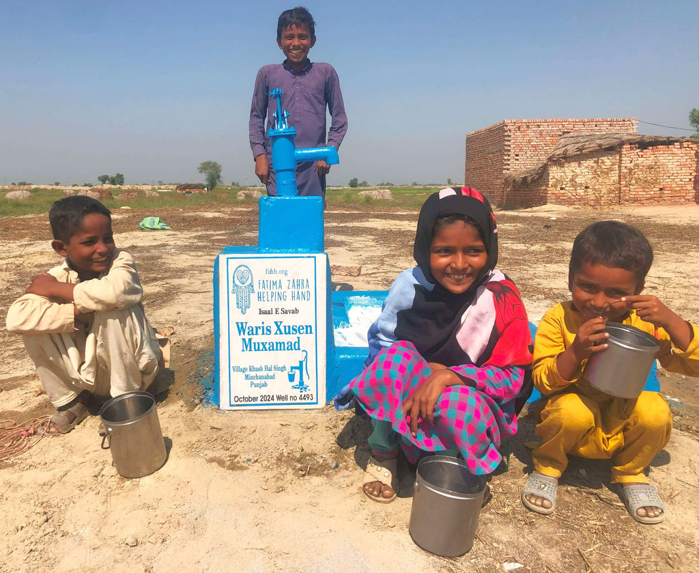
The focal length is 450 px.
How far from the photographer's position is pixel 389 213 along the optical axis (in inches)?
679

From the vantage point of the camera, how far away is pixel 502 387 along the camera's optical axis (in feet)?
5.87

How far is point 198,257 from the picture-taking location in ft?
25.1

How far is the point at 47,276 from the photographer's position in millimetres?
2273

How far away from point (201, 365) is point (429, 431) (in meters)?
1.77

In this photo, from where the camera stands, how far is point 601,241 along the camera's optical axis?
1.80 m

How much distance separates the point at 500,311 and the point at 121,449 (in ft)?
5.63

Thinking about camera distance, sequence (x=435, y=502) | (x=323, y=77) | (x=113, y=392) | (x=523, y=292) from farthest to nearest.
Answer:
(x=523, y=292) → (x=323, y=77) → (x=113, y=392) → (x=435, y=502)

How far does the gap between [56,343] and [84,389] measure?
1.13 ft

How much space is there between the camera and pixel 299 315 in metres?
2.48

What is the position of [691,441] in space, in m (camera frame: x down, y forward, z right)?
(0.79, 2.30, 1.74)

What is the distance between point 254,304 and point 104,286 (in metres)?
0.72

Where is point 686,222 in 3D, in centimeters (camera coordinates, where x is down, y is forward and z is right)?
(-177, 1253, 931)

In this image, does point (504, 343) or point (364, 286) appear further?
point (364, 286)

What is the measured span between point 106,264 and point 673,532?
109 inches

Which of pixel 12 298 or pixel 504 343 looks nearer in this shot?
pixel 504 343

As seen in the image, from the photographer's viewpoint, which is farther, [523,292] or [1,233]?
[1,233]

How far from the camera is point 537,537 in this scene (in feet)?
5.56

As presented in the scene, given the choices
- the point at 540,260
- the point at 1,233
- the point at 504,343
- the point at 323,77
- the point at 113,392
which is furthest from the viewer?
the point at 1,233

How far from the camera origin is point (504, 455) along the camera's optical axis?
2.20 metres

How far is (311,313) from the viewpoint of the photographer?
8.14 feet

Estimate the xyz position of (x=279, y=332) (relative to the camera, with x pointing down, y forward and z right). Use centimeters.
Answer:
(25, 248, -38)

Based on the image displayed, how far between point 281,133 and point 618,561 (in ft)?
7.96
